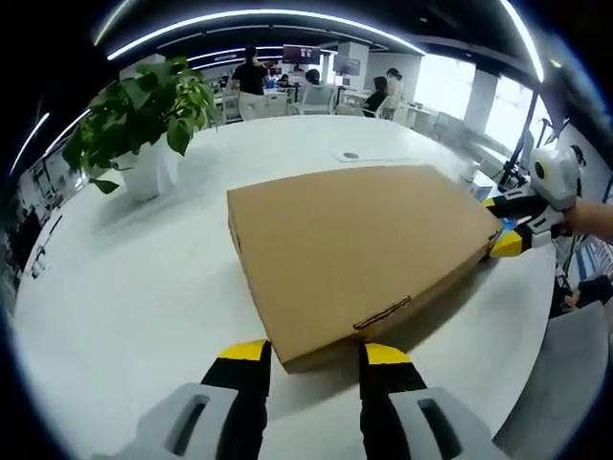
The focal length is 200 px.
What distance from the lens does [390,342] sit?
0.18 meters

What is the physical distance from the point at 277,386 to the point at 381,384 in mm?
122

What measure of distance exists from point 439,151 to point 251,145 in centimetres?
74.3

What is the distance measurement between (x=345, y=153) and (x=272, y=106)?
253.4 cm

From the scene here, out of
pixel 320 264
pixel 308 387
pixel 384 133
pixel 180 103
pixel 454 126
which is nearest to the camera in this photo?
pixel 320 264

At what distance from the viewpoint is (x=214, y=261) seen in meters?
0.23

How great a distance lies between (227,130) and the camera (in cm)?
63.7

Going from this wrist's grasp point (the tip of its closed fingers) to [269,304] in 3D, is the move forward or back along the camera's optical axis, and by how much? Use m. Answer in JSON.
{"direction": "back", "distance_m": 0.022}

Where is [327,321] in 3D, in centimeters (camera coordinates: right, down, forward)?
(0.6, 3.6, 9.8)

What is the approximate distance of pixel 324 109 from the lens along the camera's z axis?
218.7 cm

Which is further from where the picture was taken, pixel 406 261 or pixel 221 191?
pixel 221 191

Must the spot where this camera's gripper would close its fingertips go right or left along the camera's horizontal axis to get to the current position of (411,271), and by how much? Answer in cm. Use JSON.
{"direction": "right", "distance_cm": 6.6}

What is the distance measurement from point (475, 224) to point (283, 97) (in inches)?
117.55

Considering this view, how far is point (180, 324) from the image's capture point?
6.72 inches

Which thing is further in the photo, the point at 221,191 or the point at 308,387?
the point at 221,191

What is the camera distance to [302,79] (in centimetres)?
197.0

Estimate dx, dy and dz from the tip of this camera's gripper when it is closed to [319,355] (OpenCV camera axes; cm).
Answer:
(0.4, 0.7, -2.3)

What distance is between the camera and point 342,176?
0.19 meters

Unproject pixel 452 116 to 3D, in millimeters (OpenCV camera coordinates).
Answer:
(2793, -2736, 2729)

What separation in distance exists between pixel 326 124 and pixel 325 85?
1.95m

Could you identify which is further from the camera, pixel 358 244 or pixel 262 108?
pixel 262 108

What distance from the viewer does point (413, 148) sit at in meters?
0.63

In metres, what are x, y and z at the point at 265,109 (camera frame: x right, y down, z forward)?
(-0.670, -1.876, 2.164)

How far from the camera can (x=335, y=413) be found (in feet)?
0.43

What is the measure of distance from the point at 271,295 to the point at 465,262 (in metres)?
0.15

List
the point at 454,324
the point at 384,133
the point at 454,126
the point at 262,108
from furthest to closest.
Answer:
the point at 454,126
the point at 262,108
the point at 384,133
the point at 454,324

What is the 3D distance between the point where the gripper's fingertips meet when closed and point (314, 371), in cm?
6.6
